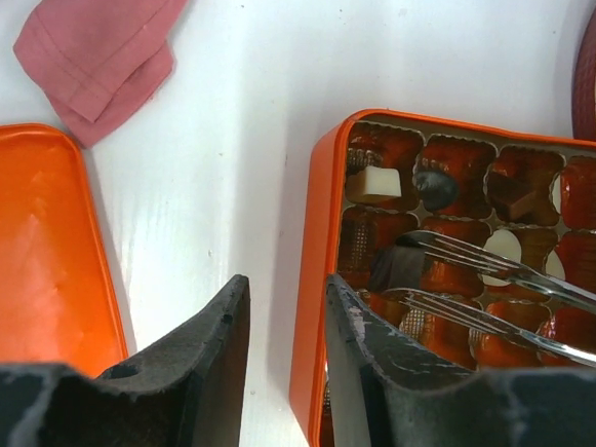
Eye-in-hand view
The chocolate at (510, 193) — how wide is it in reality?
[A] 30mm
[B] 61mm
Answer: A
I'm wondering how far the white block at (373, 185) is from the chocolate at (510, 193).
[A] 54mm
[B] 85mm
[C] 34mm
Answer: B
